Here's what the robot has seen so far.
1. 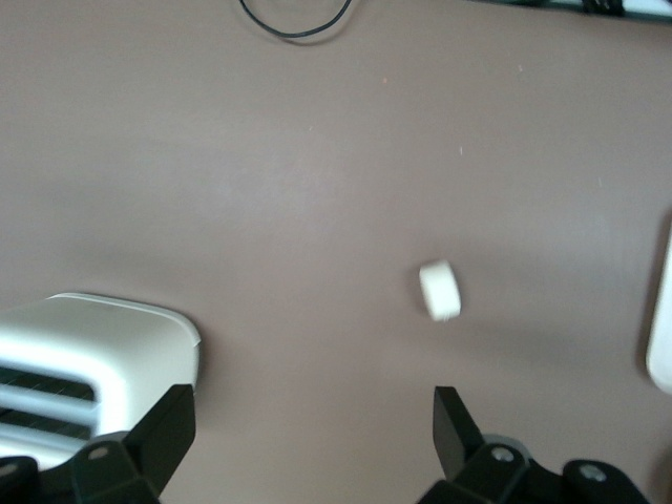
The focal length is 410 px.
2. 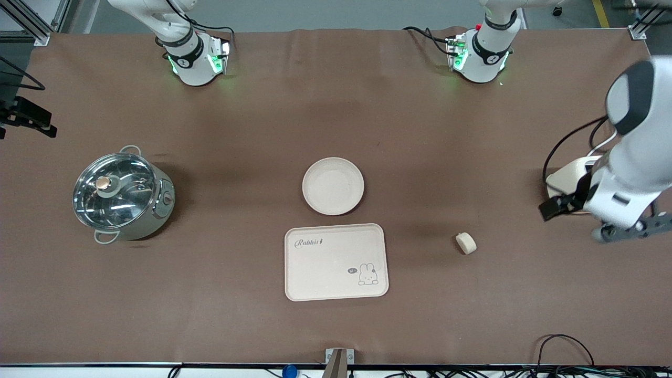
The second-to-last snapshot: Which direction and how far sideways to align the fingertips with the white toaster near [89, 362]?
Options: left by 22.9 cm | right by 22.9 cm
left by 22.9 cm
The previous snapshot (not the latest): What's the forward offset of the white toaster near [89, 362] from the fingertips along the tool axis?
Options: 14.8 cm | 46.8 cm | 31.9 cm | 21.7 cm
21.7 cm
